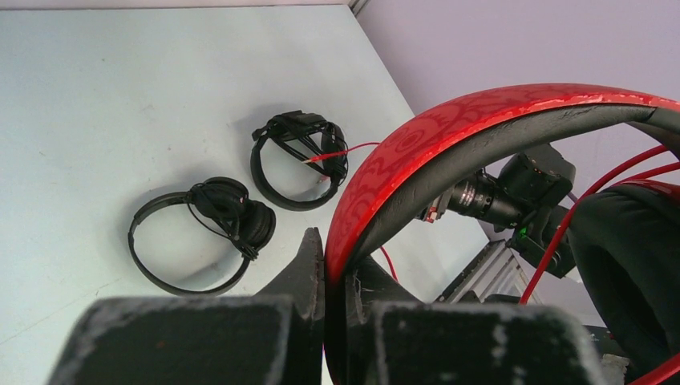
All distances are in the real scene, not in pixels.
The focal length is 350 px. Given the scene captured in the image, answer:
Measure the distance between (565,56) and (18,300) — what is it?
910 mm

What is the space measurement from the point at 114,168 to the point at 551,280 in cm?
92.7

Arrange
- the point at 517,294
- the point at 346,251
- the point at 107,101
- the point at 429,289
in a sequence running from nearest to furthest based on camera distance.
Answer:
the point at 346,251 < the point at 107,101 < the point at 429,289 < the point at 517,294

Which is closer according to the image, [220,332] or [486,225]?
[220,332]

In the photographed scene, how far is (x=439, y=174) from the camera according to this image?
0.094 meters

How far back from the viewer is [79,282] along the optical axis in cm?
39.8

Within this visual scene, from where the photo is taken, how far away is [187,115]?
1.787ft

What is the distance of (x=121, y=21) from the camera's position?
1.776ft

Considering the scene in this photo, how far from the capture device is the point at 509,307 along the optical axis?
0.111 ft

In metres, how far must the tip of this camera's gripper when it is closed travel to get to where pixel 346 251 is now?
0.052

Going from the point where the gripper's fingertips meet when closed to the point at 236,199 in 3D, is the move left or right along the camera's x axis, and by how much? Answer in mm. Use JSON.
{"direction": "left", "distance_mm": 141}

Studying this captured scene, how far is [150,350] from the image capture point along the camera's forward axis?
0.031 meters

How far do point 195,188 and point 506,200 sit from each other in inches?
16.09

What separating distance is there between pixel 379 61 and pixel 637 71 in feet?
1.714

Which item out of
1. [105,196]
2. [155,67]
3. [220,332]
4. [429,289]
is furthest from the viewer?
[429,289]

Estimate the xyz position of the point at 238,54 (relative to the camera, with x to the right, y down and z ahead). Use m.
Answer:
(-0.195, -0.259, 0.642)

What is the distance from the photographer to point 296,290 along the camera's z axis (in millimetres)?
80

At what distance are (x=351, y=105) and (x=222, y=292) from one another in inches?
19.08

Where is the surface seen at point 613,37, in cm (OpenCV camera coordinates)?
(47.6, -27.5, 60.1)

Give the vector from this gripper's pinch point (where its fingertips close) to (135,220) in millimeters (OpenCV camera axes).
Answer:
(-262, 18, 289)

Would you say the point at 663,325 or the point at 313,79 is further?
the point at 313,79

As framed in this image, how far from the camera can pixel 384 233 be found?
9.7cm

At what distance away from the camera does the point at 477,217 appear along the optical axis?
1.485ft

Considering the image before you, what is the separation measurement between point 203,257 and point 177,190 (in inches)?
4.12

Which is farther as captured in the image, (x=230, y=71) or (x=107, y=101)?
(x=230, y=71)

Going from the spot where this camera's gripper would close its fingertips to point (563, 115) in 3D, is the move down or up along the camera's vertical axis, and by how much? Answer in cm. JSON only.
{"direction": "up", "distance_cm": 3.8}

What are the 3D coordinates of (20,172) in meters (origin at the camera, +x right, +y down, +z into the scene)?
(-0.382, -0.024, 0.405)
